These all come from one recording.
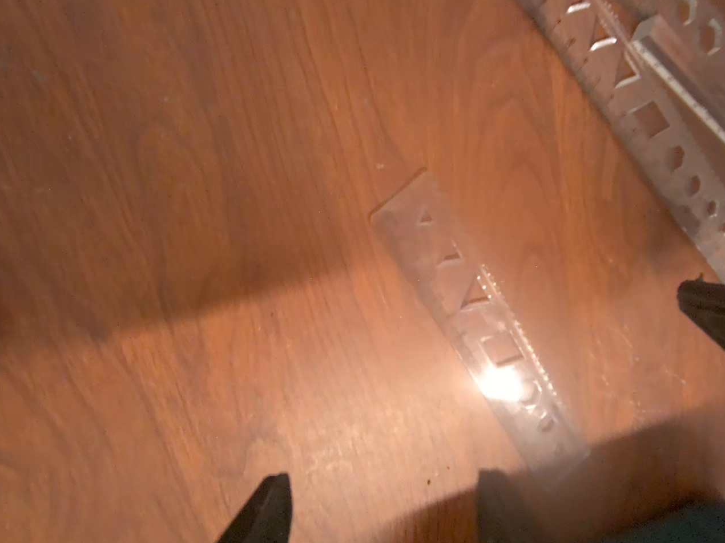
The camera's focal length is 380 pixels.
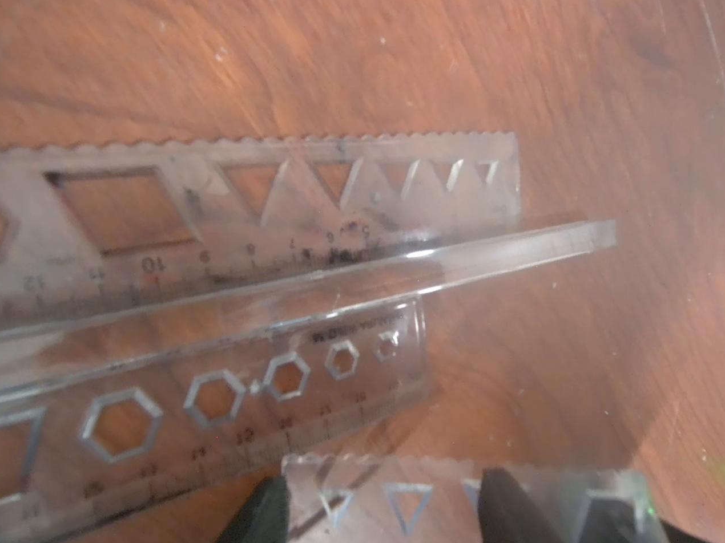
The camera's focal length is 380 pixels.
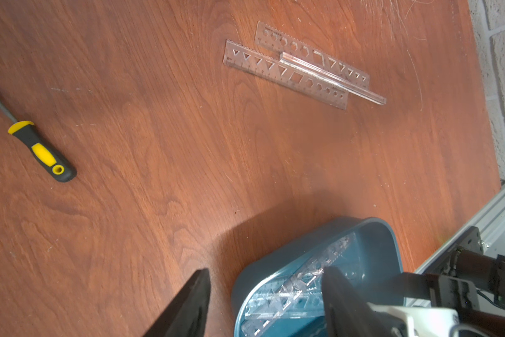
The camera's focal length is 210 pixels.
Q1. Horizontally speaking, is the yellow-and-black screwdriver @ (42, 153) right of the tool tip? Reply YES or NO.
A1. NO

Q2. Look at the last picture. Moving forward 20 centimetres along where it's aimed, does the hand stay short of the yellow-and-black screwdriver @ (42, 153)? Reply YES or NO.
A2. NO

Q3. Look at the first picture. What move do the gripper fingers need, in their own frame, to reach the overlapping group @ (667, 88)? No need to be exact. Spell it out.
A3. thirteen centimetres to the right, eight centimetres up, fourteen centimetres forward

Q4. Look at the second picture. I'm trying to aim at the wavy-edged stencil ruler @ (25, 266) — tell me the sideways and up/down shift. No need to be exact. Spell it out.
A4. seven centimetres to the left, six centimetres up

